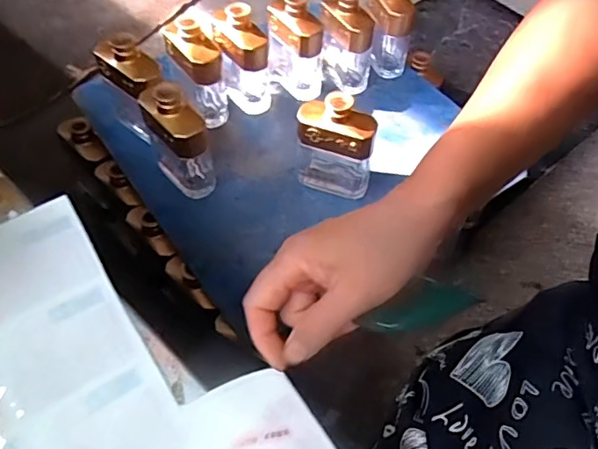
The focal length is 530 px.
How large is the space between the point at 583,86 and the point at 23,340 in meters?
0.384

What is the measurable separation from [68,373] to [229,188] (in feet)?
1.764

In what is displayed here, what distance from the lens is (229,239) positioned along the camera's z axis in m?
0.801

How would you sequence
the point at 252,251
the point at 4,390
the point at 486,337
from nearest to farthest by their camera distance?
the point at 4,390
the point at 486,337
the point at 252,251

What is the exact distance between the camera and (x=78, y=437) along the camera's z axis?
313 mm

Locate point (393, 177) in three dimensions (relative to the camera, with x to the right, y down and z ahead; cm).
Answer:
(15.5, -7.6, 85.8)

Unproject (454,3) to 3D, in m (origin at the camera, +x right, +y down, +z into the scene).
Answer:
(0.421, -0.597, 1.432)

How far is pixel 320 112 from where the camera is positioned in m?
0.739

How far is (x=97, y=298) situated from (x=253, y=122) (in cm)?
61.8

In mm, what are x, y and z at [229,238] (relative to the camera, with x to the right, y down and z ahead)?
(-103, 22, 801)

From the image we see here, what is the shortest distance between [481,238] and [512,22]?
2.279 ft

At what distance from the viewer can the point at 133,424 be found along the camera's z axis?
0.317 meters

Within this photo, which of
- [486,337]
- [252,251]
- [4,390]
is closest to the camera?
[4,390]

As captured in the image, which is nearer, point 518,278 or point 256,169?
point 256,169

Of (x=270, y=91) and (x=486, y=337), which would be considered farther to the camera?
(x=270, y=91)

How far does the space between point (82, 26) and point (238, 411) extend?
4.593 feet

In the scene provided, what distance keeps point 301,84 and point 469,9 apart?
0.723 m

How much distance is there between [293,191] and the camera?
33.12 inches

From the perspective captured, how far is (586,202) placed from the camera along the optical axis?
119.3 cm

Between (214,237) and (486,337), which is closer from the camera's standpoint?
(486,337)

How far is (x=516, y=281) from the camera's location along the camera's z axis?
1065 millimetres

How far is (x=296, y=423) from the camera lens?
0.314 meters

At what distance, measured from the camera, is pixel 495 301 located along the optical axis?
104.9cm
